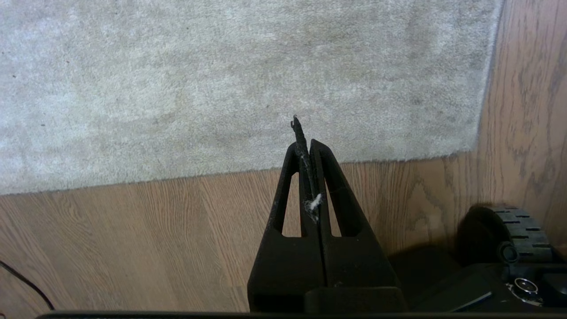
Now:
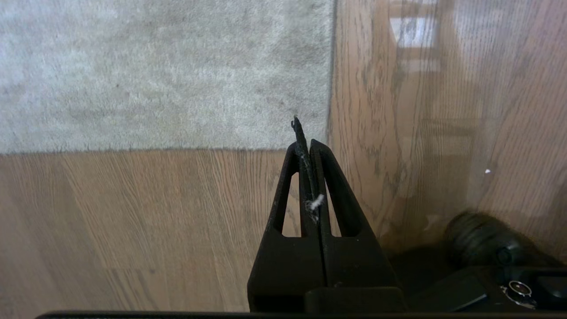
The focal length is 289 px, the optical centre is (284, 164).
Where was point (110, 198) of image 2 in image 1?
[243, 217]
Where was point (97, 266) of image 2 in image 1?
[222, 285]
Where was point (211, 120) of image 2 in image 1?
[362, 133]
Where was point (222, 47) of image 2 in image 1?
[381, 60]
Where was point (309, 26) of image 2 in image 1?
[477, 33]
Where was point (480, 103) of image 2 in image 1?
out of view
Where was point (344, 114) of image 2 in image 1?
[494, 118]
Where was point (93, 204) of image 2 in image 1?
[226, 224]
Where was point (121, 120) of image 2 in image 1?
[267, 140]
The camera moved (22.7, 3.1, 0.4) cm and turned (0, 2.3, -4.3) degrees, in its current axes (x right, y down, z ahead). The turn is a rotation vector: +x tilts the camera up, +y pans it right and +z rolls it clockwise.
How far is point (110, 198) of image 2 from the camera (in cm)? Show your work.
Match in image 1: (243, 217)
Lens distortion: small
Without the rotation = (243, 217) rotated by (0, -2.3, 4.3) degrees = (227, 214)
Parallax in x = 227 - 110 = 117 px
Pixels from centre = 227 - 284 = -57 px
Depth = (focal length * move right - pixels from centre * move ahead) / parallax = (289 * 22.7 - (-57) * 0.4) / 117 = (6560.3 - (-22.8)) / 117 = 6583.1 / 117 = 56.3 cm
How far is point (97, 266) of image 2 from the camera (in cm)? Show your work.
Match in image 1: (222, 285)
Lens distortion: small
Without the rotation = (222, 285) rotated by (0, -2.3, 4.3) degrees = (201, 281)
Parallax in x = 201 - 97 = 104 px
Pixels from centre = 201 - 284 = -83 px
Depth = (focal length * move right - pixels from centre * move ahead) / parallax = (289 * 22.7 - (-83) * 0.4) / 104 = (6560.3 - (-33.2)) / 104 = 6593.5 / 104 = 63.4 cm
